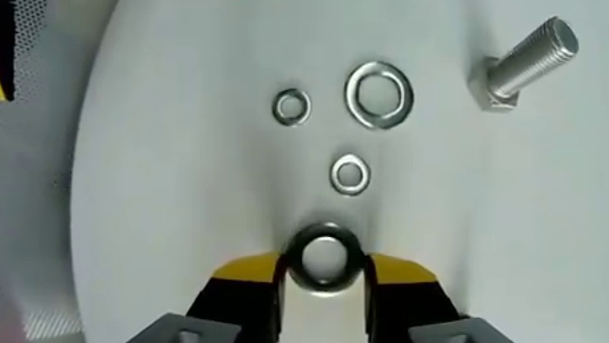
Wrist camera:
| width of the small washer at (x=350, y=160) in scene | 19 mm |
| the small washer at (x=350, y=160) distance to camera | 130 mm |
